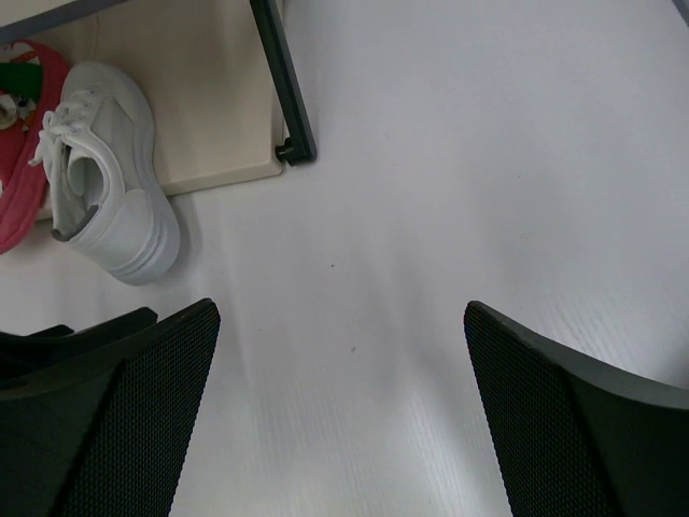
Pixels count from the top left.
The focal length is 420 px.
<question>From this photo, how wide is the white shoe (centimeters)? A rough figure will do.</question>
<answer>9</answer>
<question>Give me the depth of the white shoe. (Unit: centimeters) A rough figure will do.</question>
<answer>32</answer>
